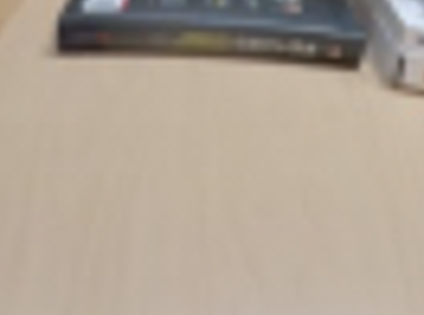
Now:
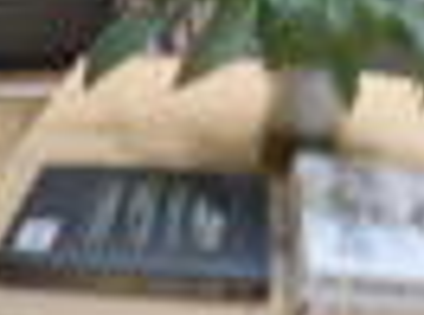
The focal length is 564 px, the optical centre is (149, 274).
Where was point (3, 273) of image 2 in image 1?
[68, 38]
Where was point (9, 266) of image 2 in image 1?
[77, 28]
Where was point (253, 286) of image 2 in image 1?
[345, 48]
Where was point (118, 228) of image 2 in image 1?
out of view
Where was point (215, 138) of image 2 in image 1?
out of view
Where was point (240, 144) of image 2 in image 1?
out of view
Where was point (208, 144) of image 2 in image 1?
out of view
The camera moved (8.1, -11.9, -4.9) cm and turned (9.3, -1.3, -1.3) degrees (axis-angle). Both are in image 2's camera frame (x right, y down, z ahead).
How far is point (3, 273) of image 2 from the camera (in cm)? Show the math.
Match in image 1: (68, 38)
Lens distortion: too large to triangulate
Depth ≈ 49.4 cm
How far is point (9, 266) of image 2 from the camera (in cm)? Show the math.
Match in image 1: (77, 28)
Lens distortion: too large to triangulate
Depth ≈ 49.0 cm
